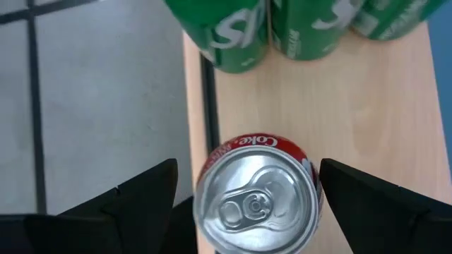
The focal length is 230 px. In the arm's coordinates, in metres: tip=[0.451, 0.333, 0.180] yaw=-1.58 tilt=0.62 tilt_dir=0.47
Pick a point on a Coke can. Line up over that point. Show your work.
Coke can: at (258, 202)
Where the gripper would land: (249, 168)
Offset right in the picture ≈ 0.007 m
Offset up in the picture ≈ -0.014 m
Picture right, in the arm's axes = (cos(yaw), sin(yaw)) = (cos(-1.58), sin(-1.58)) = (-0.009, -1.000)
Picture up, in the arm's axes = (-sin(yaw), cos(yaw)) = (1.000, -0.009)
Move = offset right · picture right + offset up · picture up = 0.007 · (-0.009, -1.000) + (-0.014) · (1.000, -0.009) = (-0.014, -0.007) m
Target = tip + move = (0.451, 0.333) + (-0.014, -0.007) = (0.437, 0.326) m
Length of the move = √((-0.014)² + (-0.007)²) = 0.016 m
Lined up before the move (within 0.02 m)? 0.016 < 0.02, so yes
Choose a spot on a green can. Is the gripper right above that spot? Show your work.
Green can: at (309, 21)
Where the gripper would land: (249, 168)
Offset right in the picture ≈ 0.034 m
Offset up in the picture ≈ 0.087 m
Picture right, in the arm's axes = (cos(yaw), sin(yaw)) = (cos(-1.58), sin(-1.58)) = (-0.009, -1.000)
Picture up, in the arm's axes = (-sin(yaw), cos(yaw)) = (1.000, -0.009)
Move = offset right · picture right + offset up · picture up = 0.034 · (-0.009, -1.000) + 0.087 · (1.000, -0.009) = (0.087, -0.035) m
Target = tip + move = (0.451, 0.333) + (0.087, -0.035) = (0.538, 0.298) m
Length of the move = √(0.087² + (-0.035)²) = 0.094 m
Lined up (within 0.02 m)? 0.094 ≥ 0.02, so no
